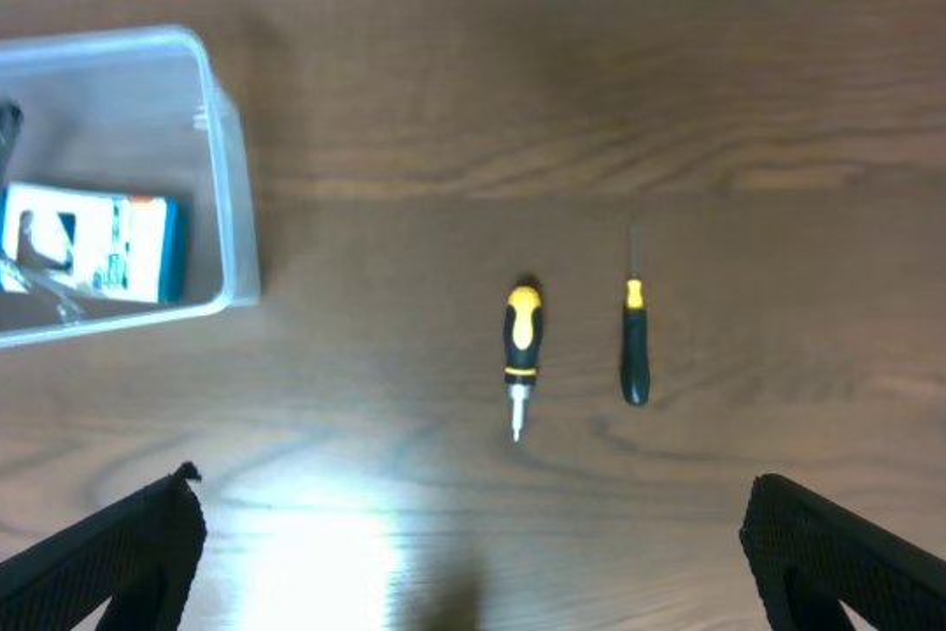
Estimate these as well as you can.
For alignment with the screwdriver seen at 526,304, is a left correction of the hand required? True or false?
false
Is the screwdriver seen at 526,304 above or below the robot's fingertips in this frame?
The screwdriver seen at 526,304 appears above the robot's fingertips in the frame.
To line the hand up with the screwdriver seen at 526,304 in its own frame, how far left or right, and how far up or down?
Go 4.2 centimeters to the right and 10.4 centimeters down.
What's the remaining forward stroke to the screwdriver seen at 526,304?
32.8 centimeters from the fingertips.
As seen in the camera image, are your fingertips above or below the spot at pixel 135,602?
The fingertips appear above the spot at pixel 135,602 in the camera image.
